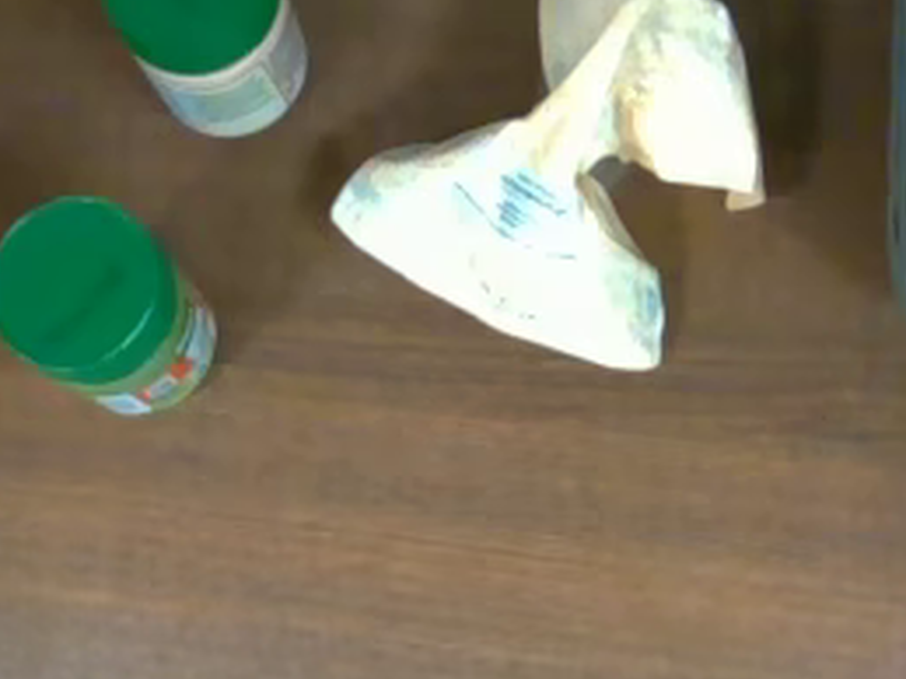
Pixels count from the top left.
What gripper opening do I need for the green labelled bottle at [106, 320]?

Looks like 62 millimetres.

Where along the depth axis is the green labelled bottle at [106, 320], counting from the camera?

Its depth is about 410 millimetres.

What is the length of the green labelled bottle at [106, 320] at its widest or tallest, whichever is longer?

Probably 91 millimetres.

